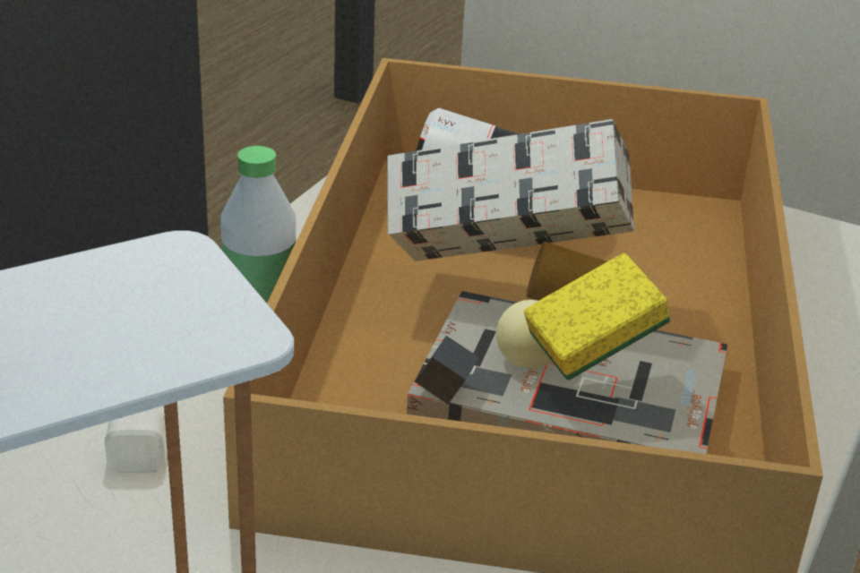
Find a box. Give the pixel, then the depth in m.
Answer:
(511, 192), 1.115 m

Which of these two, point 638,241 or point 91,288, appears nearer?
point 91,288

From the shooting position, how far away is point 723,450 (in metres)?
1.069

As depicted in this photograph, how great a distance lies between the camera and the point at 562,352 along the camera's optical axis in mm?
1013

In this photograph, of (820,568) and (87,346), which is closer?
(87,346)

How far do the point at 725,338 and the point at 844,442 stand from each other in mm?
157

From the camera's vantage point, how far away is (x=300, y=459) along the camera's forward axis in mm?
926

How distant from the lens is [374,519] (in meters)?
0.945

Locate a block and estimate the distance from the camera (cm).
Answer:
(447, 370), 104.4 cm

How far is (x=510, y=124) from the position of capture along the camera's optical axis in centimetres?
141.9

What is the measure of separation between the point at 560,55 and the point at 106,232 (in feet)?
1.966

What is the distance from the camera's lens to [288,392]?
3.579 feet

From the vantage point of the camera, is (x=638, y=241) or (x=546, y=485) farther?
(x=638, y=241)

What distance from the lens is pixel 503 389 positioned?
1.082 meters

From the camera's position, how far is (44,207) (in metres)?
1.530

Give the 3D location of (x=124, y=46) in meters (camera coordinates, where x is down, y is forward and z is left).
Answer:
(-0.284, 1.578, 0.360)

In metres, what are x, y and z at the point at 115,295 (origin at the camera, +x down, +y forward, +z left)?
(0.005, 0.659, 0.155)

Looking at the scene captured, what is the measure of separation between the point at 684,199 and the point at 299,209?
40.8 cm

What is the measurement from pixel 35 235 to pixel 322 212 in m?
0.529
